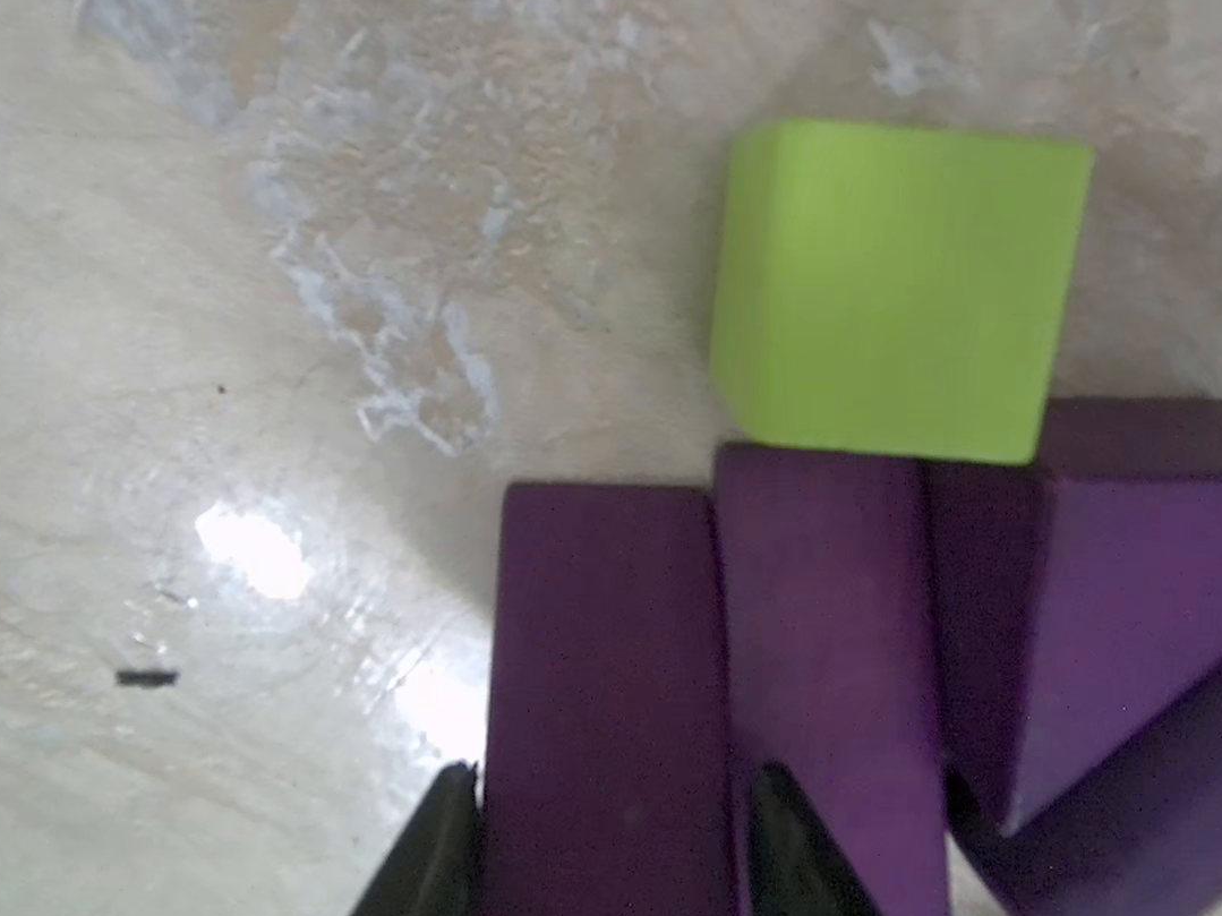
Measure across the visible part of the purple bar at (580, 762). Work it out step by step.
Physical span: about 2.9 cm
Edge pixels: (483, 762), (728, 762)
Span in pixels = 728 - 483 = 245 px
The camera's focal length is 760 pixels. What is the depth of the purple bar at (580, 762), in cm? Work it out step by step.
Depth = focal length * physical span / span in pixels = 760 * 2.9 / 245 = 9.0 cm
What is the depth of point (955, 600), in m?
0.094
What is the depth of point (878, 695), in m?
0.097
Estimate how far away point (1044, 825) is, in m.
0.090
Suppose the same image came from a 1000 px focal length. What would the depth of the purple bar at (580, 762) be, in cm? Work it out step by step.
Depth = focal length * physical span / span in pixels = 1000 * 2.9 / 245 = 11.8 cm
